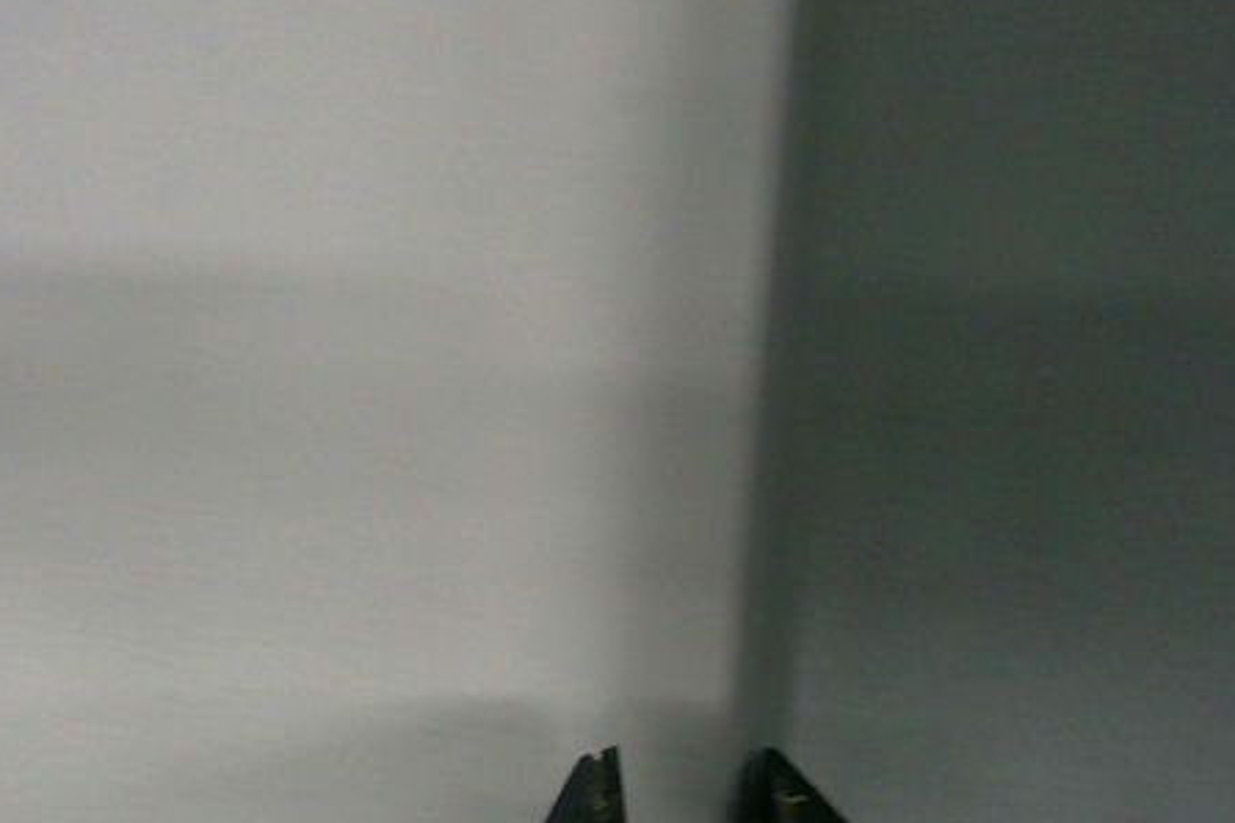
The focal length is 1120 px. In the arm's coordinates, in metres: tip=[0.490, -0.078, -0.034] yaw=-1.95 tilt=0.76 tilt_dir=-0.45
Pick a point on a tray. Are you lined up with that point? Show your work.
Tray: at (1101, 410)
Where the gripper would land, going straight down: (658, 788)
Gap right in the picture ≈ 0.042 m
Gap up in the picture ≈ 0.034 m
Picture right, in the arm's axes = (cos(yaw), sin(yaw)) = (cos(-1.95), sin(-1.95)) = (-0.370, -0.929)
Picture up, in the arm's axes = (-sin(yaw), cos(yaw)) = (0.929, -0.370)
Move = gap right × picture right + gap up × picture up = 0.042 × (-0.370, -0.929) + 0.034 × (0.929, -0.370) = (0.016, -0.052) m
New position = tip + move = (0.490, -0.078) + (0.016, -0.052) = (0.506, -0.130) m
Length of the move = √(0.016² + (-0.052)²) = 0.054 m
Lined up (within 0.02 m)? 0.054 ≥ 0.02, so no
